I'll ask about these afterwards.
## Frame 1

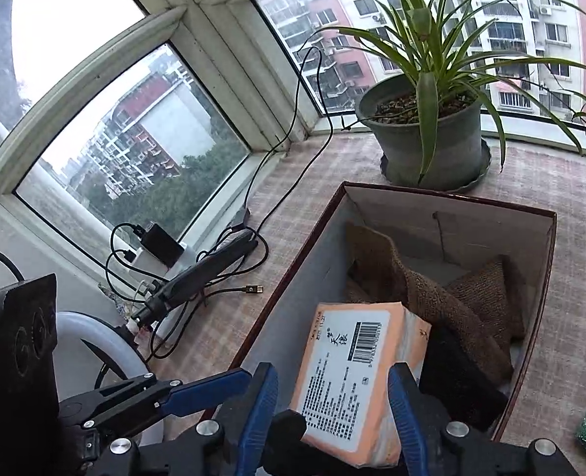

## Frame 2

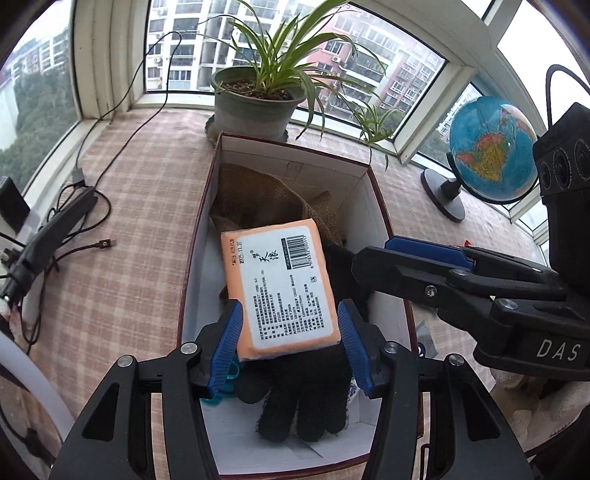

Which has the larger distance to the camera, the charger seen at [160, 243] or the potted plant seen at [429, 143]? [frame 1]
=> The charger, I'd say.
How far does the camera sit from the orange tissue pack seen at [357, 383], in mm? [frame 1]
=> The depth is 171mm.
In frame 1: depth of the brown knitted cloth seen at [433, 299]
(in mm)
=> Estimated at 192mm.
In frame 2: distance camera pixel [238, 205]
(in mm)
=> 246mm or so.
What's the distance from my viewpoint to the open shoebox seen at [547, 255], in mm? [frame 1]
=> 145mm from the camera.
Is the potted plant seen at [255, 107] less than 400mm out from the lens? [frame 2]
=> Yes.
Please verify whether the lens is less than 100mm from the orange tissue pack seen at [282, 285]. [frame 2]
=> No.
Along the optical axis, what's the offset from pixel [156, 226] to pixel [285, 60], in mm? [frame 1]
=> Pixel [285, 60] is farther by 75mm.
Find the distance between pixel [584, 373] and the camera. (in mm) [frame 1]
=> Maybe 143mm.
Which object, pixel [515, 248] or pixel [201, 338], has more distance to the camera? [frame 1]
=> The more distant is pixel [201, 338].
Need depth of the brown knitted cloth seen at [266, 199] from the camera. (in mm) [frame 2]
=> Around 235mm.
